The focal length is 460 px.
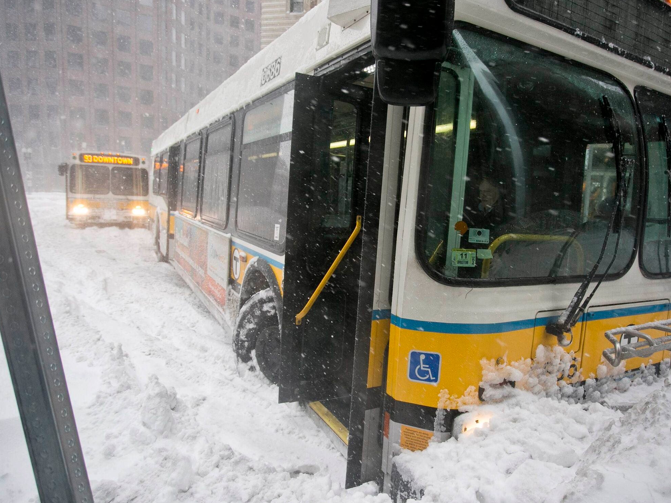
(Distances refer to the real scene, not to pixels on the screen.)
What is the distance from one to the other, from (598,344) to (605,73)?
1567mm

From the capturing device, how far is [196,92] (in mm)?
60377

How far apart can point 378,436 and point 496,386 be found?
0.70 meters

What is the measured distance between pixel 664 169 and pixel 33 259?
10.7ft

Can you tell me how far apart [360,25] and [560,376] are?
2.21m

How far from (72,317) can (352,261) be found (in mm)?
4256

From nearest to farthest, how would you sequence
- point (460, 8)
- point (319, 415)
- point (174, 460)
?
1. point (460, 8)
2. point (174, 460)
3. point (319, 415)

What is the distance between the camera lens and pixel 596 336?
2.54m

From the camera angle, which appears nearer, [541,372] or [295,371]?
[541,372]

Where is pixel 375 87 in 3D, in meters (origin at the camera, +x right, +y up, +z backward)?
(0.19, 0.74, -2.05)

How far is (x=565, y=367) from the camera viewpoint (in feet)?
7.92

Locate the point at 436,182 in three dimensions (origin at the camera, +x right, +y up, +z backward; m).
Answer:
(0.48, 0.33, -2.14)

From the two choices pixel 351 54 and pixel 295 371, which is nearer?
pixel 351 54

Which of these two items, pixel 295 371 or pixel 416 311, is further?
pixel 295 371

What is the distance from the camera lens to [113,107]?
47.1 meters

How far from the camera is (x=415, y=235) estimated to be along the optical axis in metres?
2.16

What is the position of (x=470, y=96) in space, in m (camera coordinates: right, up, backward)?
(0.64, 0.74, -2.12)

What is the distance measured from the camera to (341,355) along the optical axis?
3281mm

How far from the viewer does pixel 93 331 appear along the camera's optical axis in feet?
17.7

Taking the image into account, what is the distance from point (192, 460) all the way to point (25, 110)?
159 feet

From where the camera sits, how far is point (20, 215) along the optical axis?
135 centimetres

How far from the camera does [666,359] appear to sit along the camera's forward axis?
114 inches

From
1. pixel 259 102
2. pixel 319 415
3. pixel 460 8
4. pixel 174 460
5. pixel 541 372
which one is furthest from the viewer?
pixel 259 102
